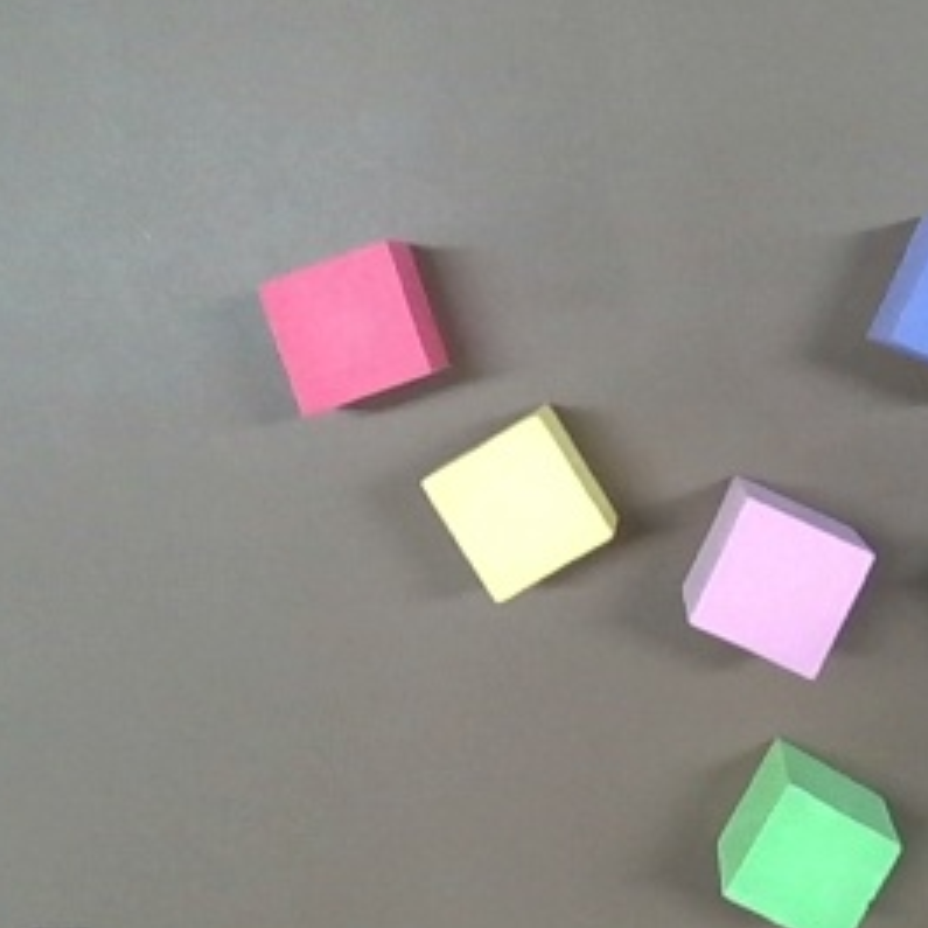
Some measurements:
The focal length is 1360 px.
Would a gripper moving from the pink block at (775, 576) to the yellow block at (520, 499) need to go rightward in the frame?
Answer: No
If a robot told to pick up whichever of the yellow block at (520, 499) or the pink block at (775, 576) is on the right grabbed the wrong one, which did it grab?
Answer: The yellow block
